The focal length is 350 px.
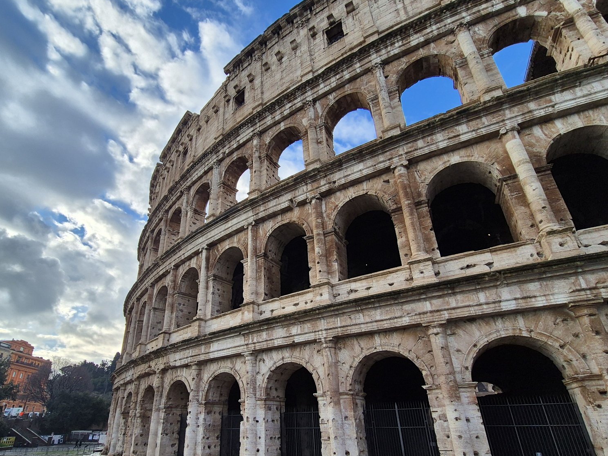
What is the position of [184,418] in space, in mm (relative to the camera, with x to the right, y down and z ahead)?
(-5189, 8228, 13960)

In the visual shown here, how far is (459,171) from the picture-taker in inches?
448

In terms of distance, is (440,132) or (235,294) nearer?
(440,132)

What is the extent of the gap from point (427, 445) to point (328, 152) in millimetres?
10250

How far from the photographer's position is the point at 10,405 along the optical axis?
54171 mm

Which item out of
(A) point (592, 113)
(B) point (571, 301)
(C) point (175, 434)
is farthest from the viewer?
(C) point (175, 434)

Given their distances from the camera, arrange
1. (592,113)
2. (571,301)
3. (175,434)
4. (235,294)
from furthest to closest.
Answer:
(235,294), (175,434), (592,113), (571,301)

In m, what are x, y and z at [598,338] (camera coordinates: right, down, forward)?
(5.99, 2.32, 7.64)

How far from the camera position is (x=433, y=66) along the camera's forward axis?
13.7m

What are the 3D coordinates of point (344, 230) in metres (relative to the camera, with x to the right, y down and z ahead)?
(1.32, 0.13, 12.42)

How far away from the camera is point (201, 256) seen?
15.2m

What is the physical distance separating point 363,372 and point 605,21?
12657 mm

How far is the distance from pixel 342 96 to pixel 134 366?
16.4 m

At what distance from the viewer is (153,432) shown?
44.5ft

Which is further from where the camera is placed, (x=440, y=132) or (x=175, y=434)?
(x=175, y=434)

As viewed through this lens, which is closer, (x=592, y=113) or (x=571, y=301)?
(x=571, y=301)

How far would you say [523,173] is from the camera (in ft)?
32.3

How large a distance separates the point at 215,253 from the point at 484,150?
34.3ft

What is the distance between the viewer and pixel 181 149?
22941 millimetres

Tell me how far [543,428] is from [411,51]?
12.3 meters

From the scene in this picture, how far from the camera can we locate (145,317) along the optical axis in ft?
60.5

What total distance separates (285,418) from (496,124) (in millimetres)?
10913

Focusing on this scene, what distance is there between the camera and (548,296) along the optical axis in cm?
826
